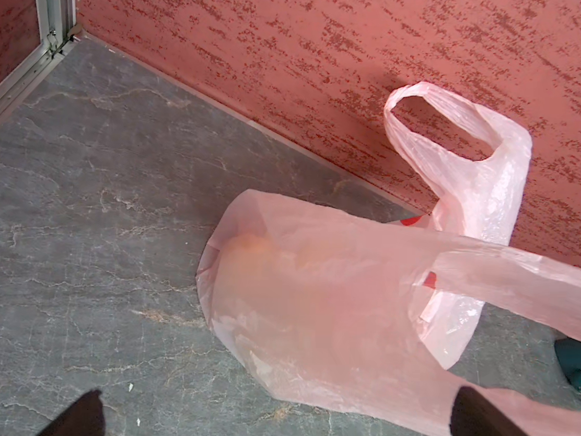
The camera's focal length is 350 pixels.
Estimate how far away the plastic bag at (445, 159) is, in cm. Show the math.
Actual size ≈ 12.7 cm
Opposite edges: (395, 149), (526, 176)
Apparent size = √((526 - 395)² + (176 - 149)²) = 134 px
Depth = focal length · actual size / apparent size = 350 · 12.7 / 134 = 33.2 cm
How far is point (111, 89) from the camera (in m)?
0.471
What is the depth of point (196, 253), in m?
0.419
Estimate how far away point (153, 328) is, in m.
0.363
